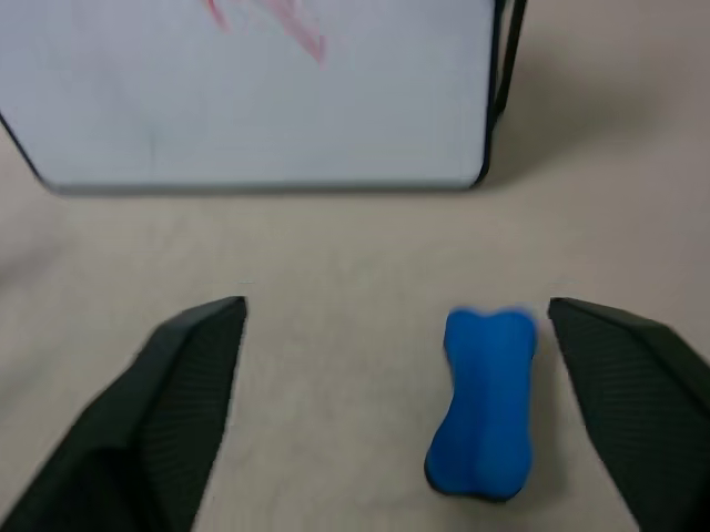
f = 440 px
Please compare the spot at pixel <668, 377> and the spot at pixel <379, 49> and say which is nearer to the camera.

spot at pixel <668, 377>

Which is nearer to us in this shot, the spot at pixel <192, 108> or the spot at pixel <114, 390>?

spot at pixel <114, 390>

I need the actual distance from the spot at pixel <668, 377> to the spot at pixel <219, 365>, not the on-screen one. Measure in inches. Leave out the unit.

3.0

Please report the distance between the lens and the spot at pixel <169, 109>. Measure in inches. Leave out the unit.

9.6

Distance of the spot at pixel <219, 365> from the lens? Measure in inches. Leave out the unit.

3.2

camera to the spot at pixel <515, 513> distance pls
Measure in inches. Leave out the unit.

5.9

